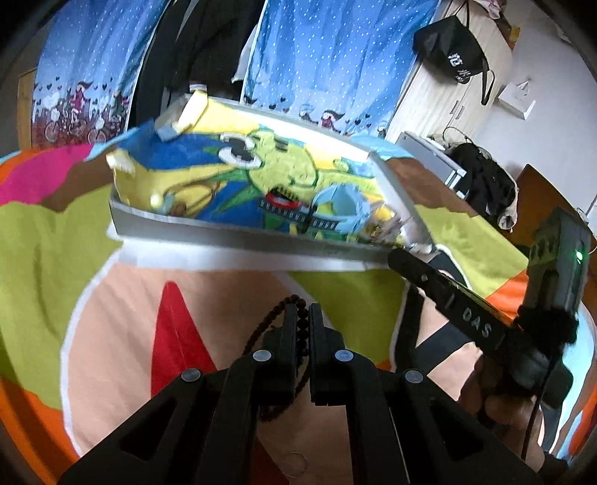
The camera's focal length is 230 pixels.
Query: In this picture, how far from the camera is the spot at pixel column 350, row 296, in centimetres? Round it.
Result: I'd say 22 centimetres.
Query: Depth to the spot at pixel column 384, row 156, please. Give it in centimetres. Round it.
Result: 48 centimetres, roughly.
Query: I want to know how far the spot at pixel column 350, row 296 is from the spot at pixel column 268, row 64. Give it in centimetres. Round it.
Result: Somewhere around 80 centimetres.
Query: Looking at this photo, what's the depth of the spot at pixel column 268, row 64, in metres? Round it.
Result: Looks like 0.59 metres.
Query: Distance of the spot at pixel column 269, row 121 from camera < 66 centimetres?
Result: yes
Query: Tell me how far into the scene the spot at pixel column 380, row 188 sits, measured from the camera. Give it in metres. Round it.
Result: The spot at pixel column 380, row 188 sits about 0.36 metres away.
